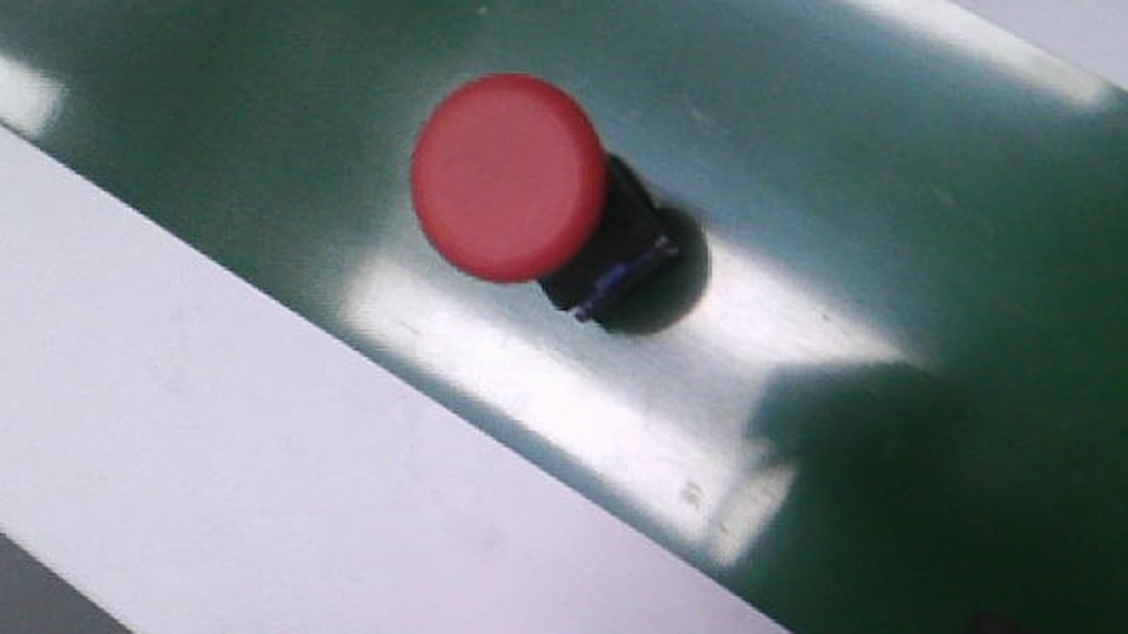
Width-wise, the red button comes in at 3.6 cm.
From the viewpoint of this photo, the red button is 18.5 cm away.
